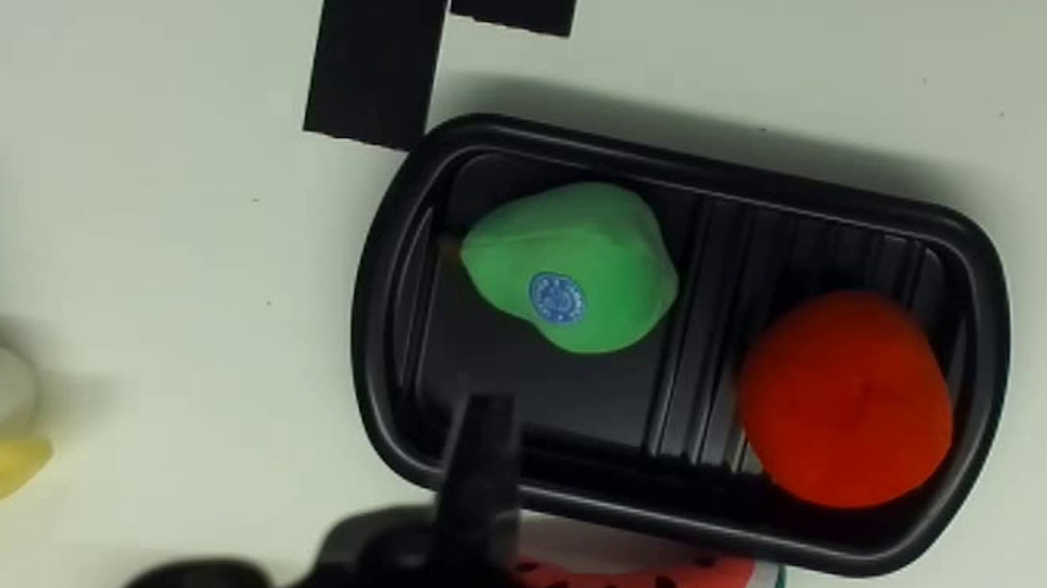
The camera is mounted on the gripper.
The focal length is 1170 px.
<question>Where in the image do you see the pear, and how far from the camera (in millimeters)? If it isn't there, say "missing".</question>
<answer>(x=588, y=258), 420 millimetres</answer>
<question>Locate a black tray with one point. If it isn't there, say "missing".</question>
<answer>(x=703, y=331)</answer>
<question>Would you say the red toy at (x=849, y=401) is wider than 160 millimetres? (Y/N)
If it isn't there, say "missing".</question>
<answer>N</answer>
